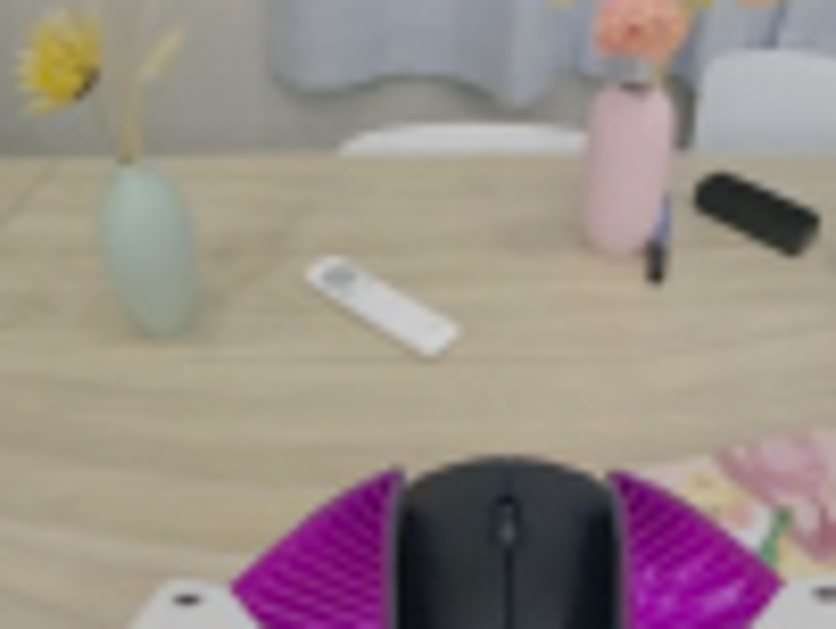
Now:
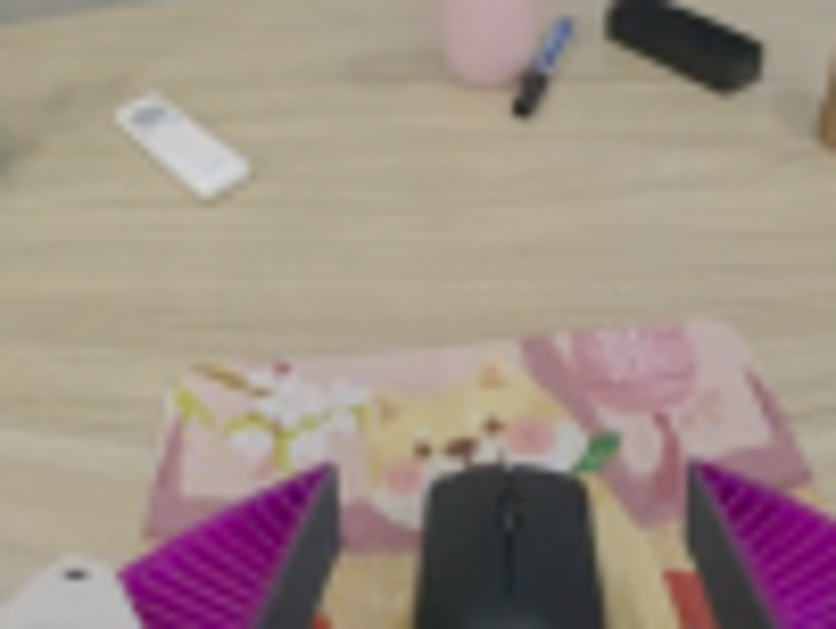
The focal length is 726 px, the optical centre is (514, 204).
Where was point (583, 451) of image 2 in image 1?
[772, 523]
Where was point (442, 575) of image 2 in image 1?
hidden
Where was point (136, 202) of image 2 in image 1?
[361, 357]
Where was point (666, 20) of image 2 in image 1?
[743, 196]
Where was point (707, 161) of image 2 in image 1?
[794, 313]
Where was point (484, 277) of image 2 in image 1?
[670, 411]
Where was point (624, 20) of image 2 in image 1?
[708, 194]
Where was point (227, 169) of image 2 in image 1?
[443, 332]
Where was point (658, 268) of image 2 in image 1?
[783, 397]
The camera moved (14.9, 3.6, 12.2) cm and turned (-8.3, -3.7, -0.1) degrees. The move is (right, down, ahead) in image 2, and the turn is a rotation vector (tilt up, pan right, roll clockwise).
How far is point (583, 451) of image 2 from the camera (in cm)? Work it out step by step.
Same point in image 1: (772, 523)
Lens distortion: too large to triangulate
Estimated depth: about 26.8 cm
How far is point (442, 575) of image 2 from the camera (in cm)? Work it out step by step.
Same point in image 1: hidden, so can't triangulate
Estimated depth: about 20.0 cm
